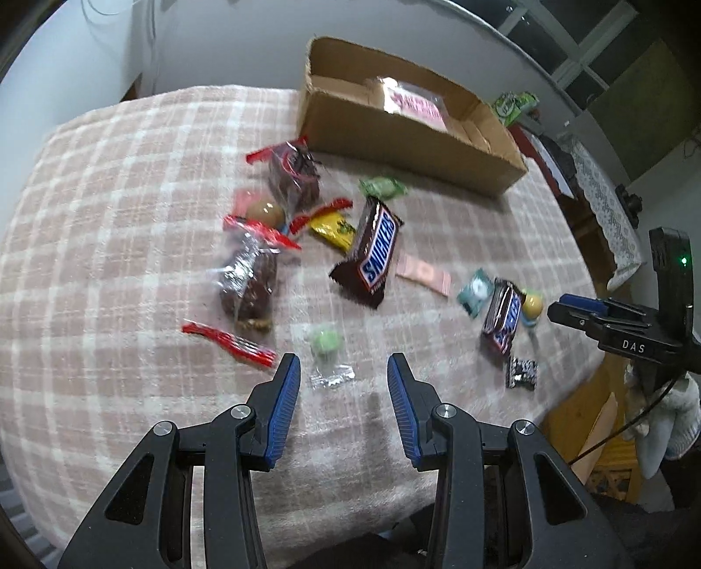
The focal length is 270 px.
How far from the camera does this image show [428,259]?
0.218m

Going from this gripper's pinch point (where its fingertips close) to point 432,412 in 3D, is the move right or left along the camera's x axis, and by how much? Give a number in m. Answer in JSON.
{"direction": "right", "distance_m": 0.028}

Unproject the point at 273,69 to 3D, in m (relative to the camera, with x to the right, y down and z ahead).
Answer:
(-0.188, -0.581, 0.509)

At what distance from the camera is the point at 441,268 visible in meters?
0.220

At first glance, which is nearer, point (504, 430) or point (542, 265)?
point (504, 430)

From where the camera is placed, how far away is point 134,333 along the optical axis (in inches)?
4.98

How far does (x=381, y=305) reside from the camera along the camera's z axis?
0.187m

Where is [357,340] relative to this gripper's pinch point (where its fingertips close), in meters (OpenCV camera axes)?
(0.008, -0.003, 0.042)

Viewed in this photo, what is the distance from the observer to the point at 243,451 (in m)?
0.065

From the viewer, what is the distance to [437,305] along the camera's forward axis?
202mm

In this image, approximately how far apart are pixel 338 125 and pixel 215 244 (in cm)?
13.4

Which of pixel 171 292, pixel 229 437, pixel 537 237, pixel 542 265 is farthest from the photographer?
pixel 537 237

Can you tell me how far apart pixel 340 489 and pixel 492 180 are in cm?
32.3

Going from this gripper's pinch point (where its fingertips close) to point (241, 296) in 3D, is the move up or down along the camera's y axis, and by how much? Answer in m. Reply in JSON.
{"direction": "up", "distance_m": 0.032}

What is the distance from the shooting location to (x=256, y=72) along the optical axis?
0.506m

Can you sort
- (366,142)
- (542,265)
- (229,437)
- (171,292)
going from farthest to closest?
(542,265), (366,142), (171,292), (229,437)

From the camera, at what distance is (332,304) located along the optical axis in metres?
0.175

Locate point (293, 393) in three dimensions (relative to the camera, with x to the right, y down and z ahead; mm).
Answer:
(-22, 42, 105)

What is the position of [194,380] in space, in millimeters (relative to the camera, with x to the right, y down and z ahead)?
(-87, 51, 132)

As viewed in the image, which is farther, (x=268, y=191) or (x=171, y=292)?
(x=268, y=191)

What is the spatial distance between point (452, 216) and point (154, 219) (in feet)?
0.866

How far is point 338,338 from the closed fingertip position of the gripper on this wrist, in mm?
39

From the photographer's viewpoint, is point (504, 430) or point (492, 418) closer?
point (504, 430)

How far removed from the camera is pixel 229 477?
0.051 m

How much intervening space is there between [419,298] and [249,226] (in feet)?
0.429

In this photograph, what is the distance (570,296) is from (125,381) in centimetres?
39.4

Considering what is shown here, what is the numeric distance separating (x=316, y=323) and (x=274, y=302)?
0.029 meters
